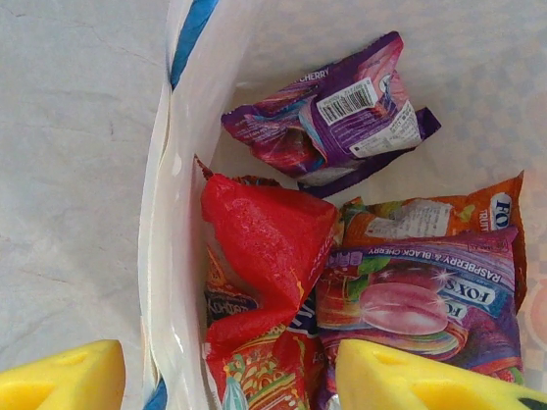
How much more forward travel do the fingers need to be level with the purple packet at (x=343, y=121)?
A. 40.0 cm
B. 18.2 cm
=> B
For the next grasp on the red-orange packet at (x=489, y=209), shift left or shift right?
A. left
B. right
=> B
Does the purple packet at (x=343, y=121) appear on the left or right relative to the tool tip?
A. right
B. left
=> A
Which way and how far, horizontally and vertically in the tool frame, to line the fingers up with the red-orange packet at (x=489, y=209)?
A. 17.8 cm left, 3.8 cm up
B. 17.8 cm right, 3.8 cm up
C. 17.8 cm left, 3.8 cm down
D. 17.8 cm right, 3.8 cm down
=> D
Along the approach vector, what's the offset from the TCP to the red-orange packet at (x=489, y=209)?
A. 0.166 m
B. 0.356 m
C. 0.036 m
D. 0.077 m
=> A
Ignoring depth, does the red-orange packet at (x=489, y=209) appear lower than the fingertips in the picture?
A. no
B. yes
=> A
